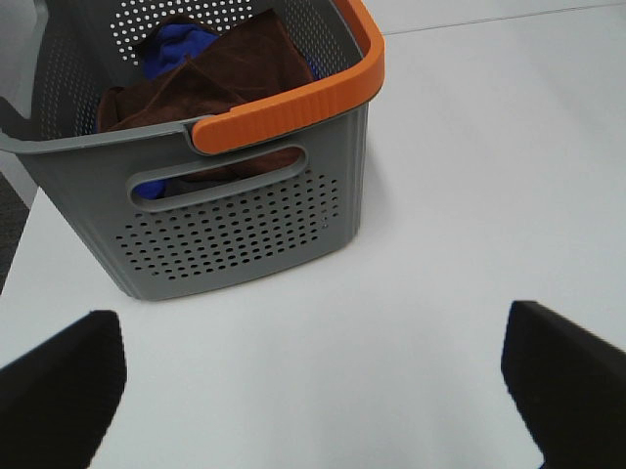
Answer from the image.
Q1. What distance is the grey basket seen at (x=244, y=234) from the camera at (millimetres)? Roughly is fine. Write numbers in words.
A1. Three hundred seventy-seven millimetres.

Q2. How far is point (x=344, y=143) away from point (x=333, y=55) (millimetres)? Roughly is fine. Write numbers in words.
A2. One hundred fifty millimetres.

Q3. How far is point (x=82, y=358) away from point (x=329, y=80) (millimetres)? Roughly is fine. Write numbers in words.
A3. Two hundred thirty-five millimetres.

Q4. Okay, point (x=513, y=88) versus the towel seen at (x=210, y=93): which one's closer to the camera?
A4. The towel seen at (x=210, y=93).

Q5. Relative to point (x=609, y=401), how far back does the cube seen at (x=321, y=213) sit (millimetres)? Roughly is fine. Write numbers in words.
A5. Can't see any cube.

